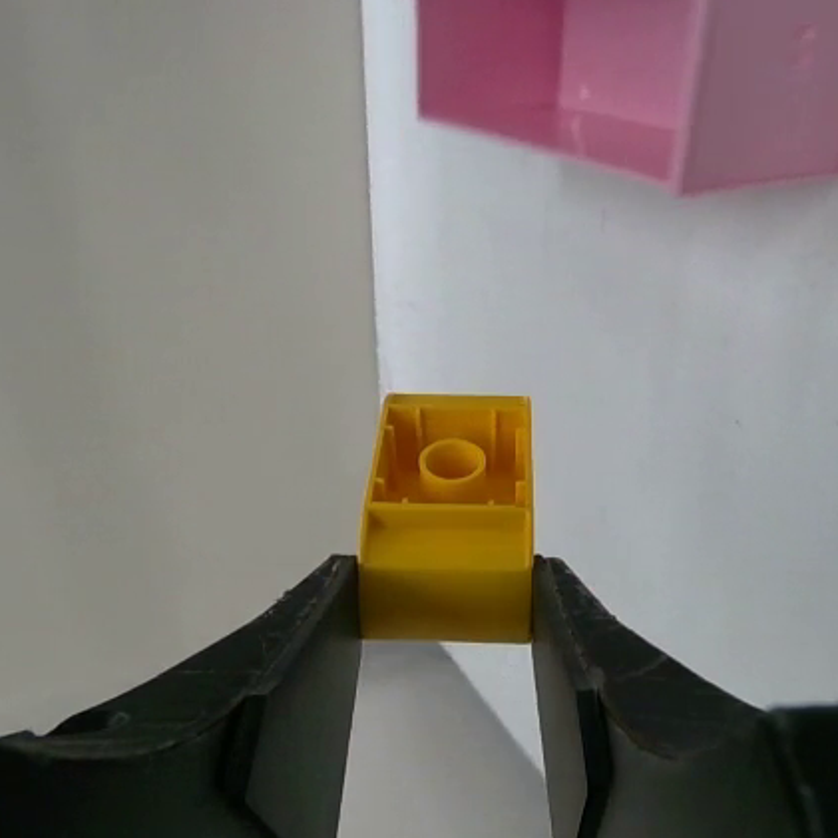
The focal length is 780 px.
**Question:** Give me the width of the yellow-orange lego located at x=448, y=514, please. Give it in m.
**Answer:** About 0.031 meters.

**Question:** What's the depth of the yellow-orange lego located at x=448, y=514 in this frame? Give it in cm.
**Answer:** 14.0 centimeters or so.

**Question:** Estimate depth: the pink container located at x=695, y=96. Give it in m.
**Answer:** Roughly 0.201 meters from the viewpoint.

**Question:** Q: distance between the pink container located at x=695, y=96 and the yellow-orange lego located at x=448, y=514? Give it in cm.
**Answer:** It's about 13.7 centimeters.

